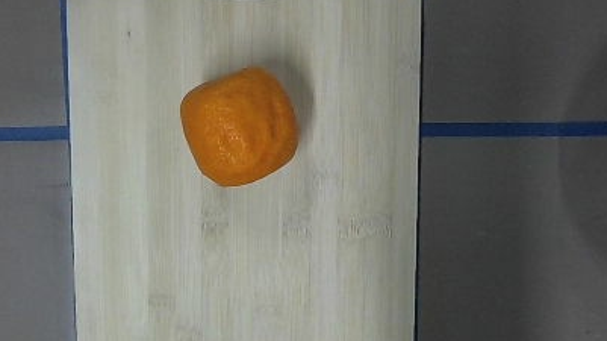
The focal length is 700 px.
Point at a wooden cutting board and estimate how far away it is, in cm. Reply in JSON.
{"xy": [256, 303], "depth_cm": 49.5}
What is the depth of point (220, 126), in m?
0.420
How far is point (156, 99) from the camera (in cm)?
48.1
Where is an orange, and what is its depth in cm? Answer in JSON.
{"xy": [238, 122], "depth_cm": 42.1}
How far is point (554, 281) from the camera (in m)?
0.492
